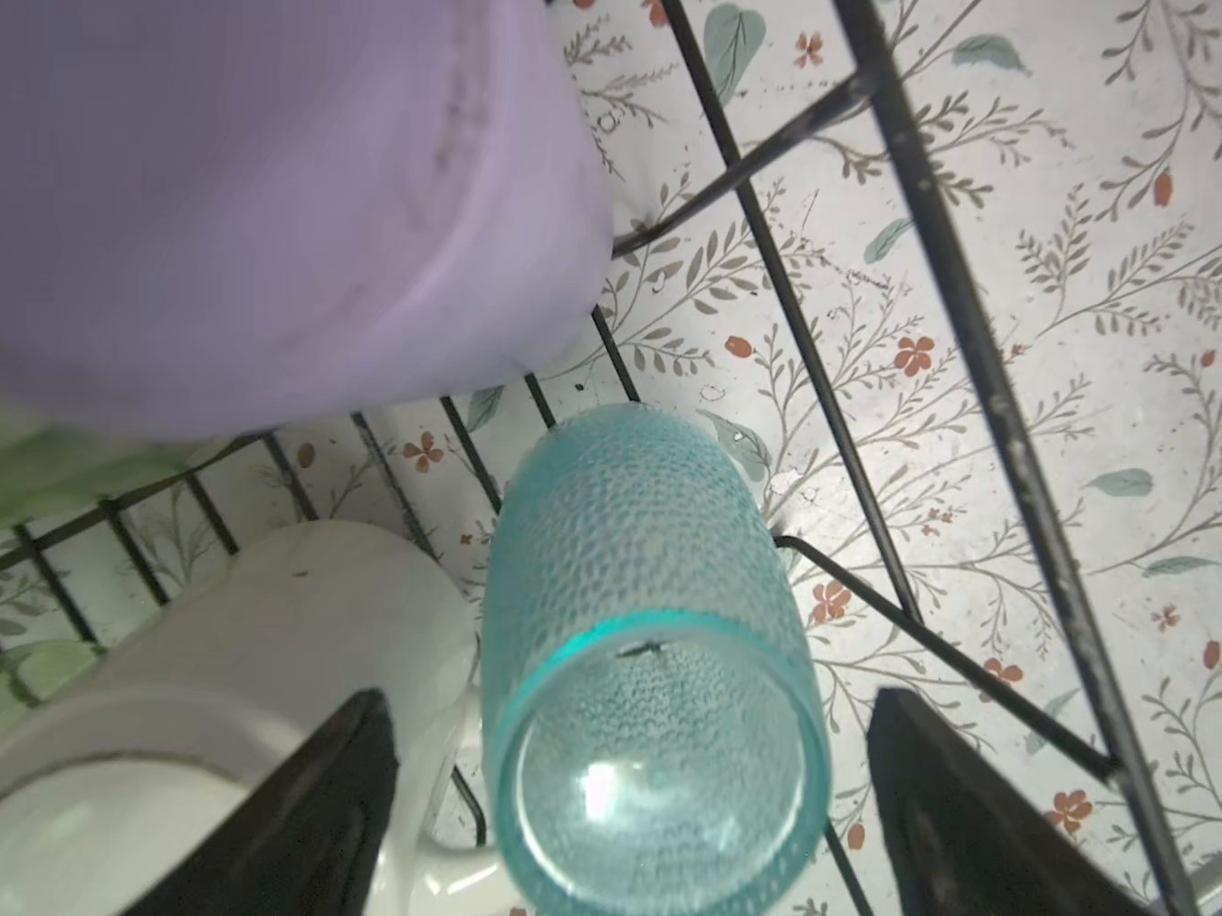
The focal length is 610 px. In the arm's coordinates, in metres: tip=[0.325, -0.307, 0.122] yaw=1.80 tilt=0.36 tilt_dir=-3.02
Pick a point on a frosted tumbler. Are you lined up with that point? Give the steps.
Frosted tumbler: pixel (658, 751)
Spot straight below the gripper: (632, 697)
Gap right in the image ~ 0.004 m
Gap up in the image ~ -0.008 m
Image right, in the arm's axes = (cos(yaw), sin(yaw)) = (cos(1.80), sin(1.80)) = (-0.227, 0.974)
Image up, in the arm's axes = (-sin(yaw), cos(yaw)) = (-0.974, -0.227)
Move = gap right * image right + gap up * image up = 0.004 * (-0.227, 0.974) + (-0.008) * (-0.974, -0.227) = (0.007, 0.006) m
New position = tip + move = (0.325, -0.307) + (0.007, 0.006) = (0.332, -0.301) m
Length of the move = sqrt(0.007**2 + 0.006**2) = 0.009 m
Lined up (within 0.02 m)? 0.009 < 0.02, so yes
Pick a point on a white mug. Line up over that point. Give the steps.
White mug: pixel (85, 807)
Spot straight below the gripper: (632, 697)
Gap right in the image ~ -0.092 m
Gap up in the image ~ -0.016 m
Image right, in the arm's axes = (cos(yaw), sin(yaw)) = (cos(1.80), sin(1.80)) = (-0.227, 0.974)
Image up, in the arm's axes = (-sin(yaw), cos(yaw)) = (-0.974, -0.227)
Move = gap right * image right + gap up * image up = -0.092 * (-0.227, 0.974) + (-0.016) * (-0.974, -0.227) = (0.036, -0.086) m
New position = tip + move = (0.325, -0.307) + (0.036, -0.086) = (0.361, -0.393) m
Length of the move = sqrt(0.036**2 + (-0.086)**2) = 0.093 m
Already lined up (within 0.02 m)? 0.093 >= 0.02, so no
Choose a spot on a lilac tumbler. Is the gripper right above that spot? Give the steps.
Lilac tumbler: pixel (217, 186)
Spot straight below the gripper: (632, 697)
Gap right in the image ~ -0.034 m
Gap up in the image ~ 0.071 m
Image right, in the arm's axes = (cos(yaw), sin(yaw)) = (cos(1.80), sin(1.80)) = (-0.227, 0.974)
Image up, in the arm's axes = (-sin(yaw), cos(yaw)) = (-0.974, -0.227)
Move = gap right * image right + gap up * image up = -0.034 * (-0.227, 0.974) + 0.071 * (-0.974, -0.227) = (-0.061, -0.049) m
New position = tip + move = (0.325, -0.307) + (-0.061, -0.049) = (0.264, -0.356) m
Length of the move = sqrt((-0.061)**2 + (-0.049)**2) = 0.078 m
Lined up (within 0.02 m)? 0.078 >= 0.02, so no
